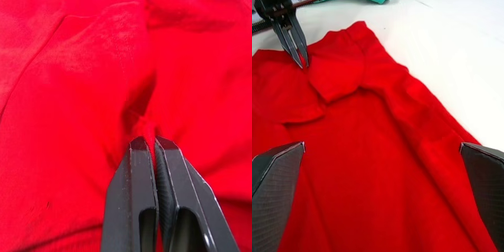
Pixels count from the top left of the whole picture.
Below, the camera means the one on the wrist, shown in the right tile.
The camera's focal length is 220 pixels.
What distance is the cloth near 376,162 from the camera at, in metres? 0.192 m
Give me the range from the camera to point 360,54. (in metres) 0.309 m
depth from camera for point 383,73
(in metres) 0.273 m
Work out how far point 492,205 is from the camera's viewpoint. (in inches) 3.1 in
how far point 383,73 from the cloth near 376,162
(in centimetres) 12.7 cm
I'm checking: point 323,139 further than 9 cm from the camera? yes
